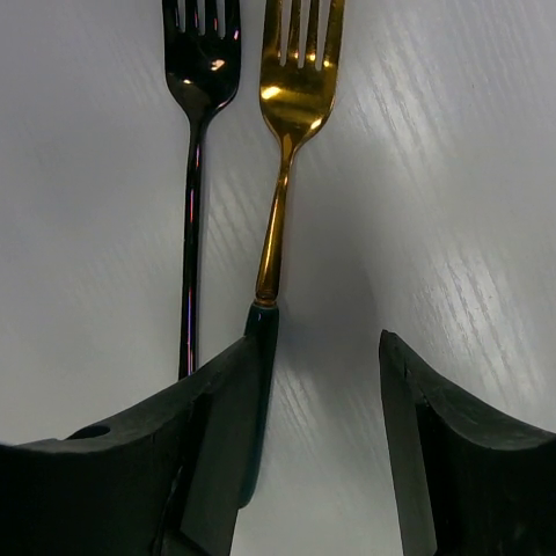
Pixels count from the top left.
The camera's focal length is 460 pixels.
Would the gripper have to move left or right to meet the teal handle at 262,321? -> left
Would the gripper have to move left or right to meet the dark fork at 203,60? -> left
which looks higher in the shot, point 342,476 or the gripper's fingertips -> the gripper's fingertips
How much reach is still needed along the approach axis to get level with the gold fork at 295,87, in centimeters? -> around 5.4 centimeters
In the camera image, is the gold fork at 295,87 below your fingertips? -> no
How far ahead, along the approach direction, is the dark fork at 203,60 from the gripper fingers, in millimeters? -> around 58 millimeters
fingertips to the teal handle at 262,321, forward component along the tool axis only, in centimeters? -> around 0.9 centimeters
